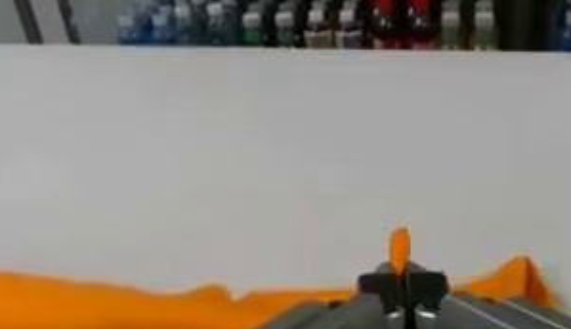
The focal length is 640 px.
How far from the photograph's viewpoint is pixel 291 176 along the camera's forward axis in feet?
1.405

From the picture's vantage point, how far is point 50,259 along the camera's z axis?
39.1cm

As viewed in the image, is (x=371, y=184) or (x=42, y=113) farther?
(x=42, y=113)

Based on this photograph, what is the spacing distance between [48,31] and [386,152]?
2047 millimetres

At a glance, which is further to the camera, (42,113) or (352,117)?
(42,113)

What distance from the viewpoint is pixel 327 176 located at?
42.2 cm

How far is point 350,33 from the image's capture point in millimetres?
1319

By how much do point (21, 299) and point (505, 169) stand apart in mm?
290

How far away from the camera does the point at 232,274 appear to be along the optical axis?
35.5 centimetres

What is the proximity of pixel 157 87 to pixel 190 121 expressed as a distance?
8.2cm

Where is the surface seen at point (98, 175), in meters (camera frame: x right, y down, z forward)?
(-0.127, 0.007, 0.464)

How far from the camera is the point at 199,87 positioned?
1.865ft

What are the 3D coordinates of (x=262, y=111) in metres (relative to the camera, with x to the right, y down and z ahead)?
(-0.016, -0.042, 0.511)

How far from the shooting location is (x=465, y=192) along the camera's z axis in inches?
15.19

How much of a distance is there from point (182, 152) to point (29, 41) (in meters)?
2.015

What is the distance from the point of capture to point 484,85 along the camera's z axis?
0.503 metres

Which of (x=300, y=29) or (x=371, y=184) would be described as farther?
(x=300, y=29)

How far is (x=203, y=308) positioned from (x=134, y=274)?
0.200ft

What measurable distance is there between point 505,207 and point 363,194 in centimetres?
8.8

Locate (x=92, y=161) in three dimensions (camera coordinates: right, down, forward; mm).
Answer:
(-135, -3, 481)

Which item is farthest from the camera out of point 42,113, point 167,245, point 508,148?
point 42,113

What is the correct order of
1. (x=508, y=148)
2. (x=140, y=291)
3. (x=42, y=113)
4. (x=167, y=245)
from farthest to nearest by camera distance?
(x=42, y=113)
(x=508, y=148)
(x=167, y=245)
(x=140, y=291)

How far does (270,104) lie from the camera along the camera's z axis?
1.715 feet
